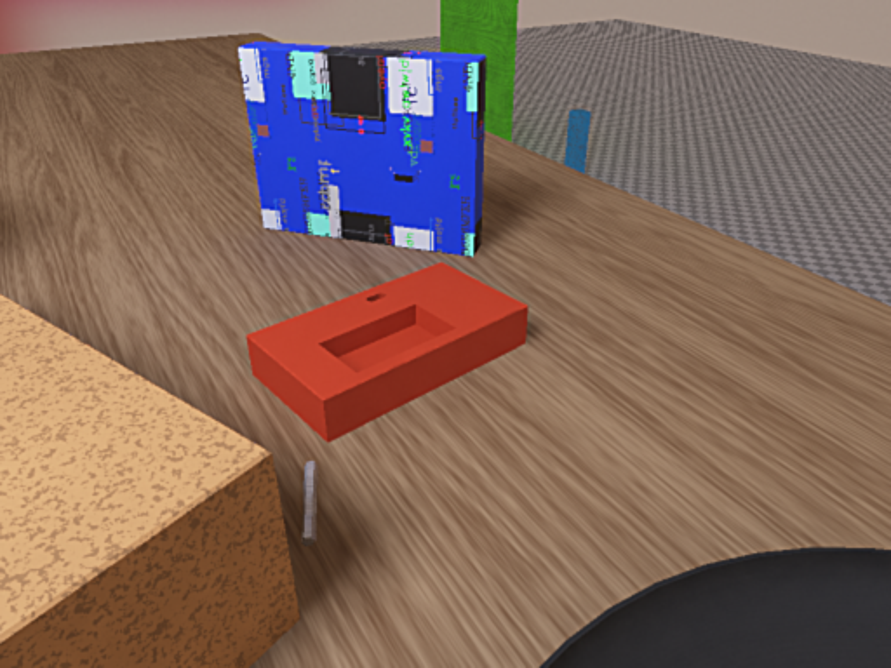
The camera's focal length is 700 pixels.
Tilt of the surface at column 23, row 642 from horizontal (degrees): 90°
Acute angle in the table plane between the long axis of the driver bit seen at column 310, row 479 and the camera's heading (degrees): 8°
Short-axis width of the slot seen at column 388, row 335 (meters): 0.025 m
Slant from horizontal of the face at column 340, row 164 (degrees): 90°
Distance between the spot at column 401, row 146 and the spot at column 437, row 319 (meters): 0.111 m
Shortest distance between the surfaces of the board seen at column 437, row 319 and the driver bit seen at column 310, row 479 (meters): 0.013 m
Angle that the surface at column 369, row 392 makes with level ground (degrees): 90°
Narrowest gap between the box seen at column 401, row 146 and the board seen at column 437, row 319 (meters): 0.045 m
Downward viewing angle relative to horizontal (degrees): 32°
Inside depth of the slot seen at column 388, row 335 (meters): 0.009 m
